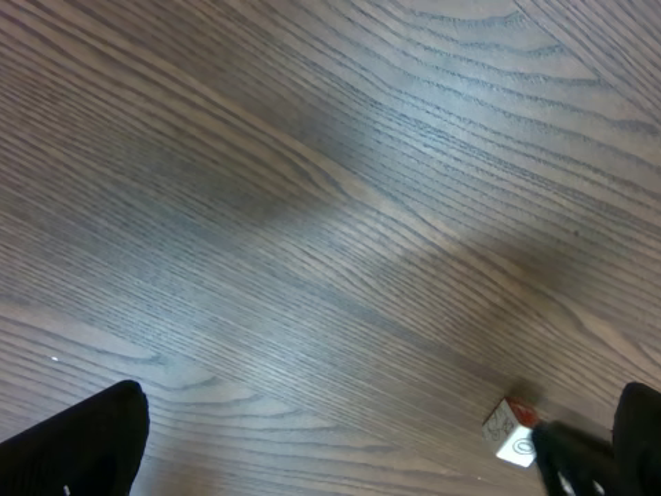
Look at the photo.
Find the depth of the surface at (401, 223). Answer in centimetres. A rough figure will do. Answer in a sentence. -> The camera is 27 centimeters from the surface at (401, 223).
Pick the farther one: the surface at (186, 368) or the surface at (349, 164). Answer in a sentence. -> I think the surface at (186, 368).
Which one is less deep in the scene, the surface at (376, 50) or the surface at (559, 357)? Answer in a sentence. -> It's the surface at (376, 50).
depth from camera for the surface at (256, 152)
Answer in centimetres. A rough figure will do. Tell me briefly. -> Looks like 25 centimeters.
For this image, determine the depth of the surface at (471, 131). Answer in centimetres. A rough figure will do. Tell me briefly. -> About 25 centimeters from the camera.
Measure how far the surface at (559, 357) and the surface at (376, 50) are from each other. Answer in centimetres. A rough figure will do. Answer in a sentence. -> That's roughly 25 centimeters.
